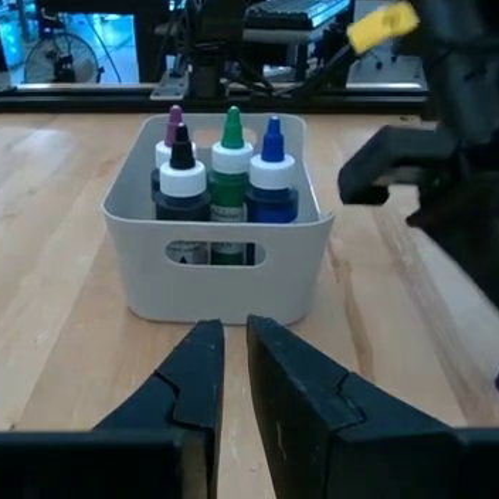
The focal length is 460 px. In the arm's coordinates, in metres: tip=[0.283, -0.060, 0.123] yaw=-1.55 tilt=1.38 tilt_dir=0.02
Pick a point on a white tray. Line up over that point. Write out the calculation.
White tray: at (219, 265)
Spot straight below the gripper: below the picture
Error right in the picture ≈ 0.009 m
Error up in the picture ≈ 0.140 m
Picture right, in the arm's axes = (cos(yaw), sin(yaw)) = (cos(-1.55), sin(-1.55)) = (0.021, -1.000)
Picture up, in the arm's axes = (-sin(yaw), cos(yaw)) = (1.000, 0.021)
Move = error right · picture right + error up · picture up = 0.009 · (0.021, -1.000) + 0.140 · (1.000, 0.021) = (0.140, -0.006) m
Target = tip + move = (0.283, -0.060) + (0.140, -0.006) = (0.423, -0.066) m
Length of the move = √(0.140² + (-0.006)²) = 0.140 m
Lined up before the move (within 0.02 m)? 0.140 ≥ 0.02, so no
